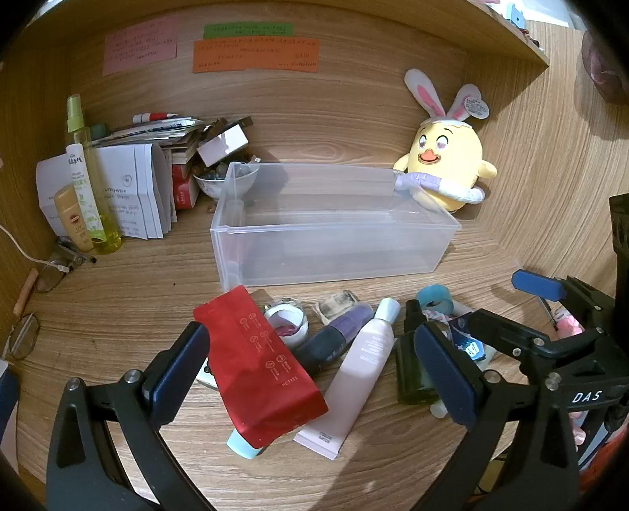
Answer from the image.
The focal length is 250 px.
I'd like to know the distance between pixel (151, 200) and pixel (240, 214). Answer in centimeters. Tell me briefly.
~12.2 cm
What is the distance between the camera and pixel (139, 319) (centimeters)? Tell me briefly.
19.2 cm from the camera.
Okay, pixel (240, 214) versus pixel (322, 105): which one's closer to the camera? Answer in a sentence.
That's pixel (240, 214).
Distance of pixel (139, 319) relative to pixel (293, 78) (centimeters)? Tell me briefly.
Roughly 41.0 cm in a straight line.
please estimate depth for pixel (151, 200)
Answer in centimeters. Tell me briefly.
24.8 cm, roughly.
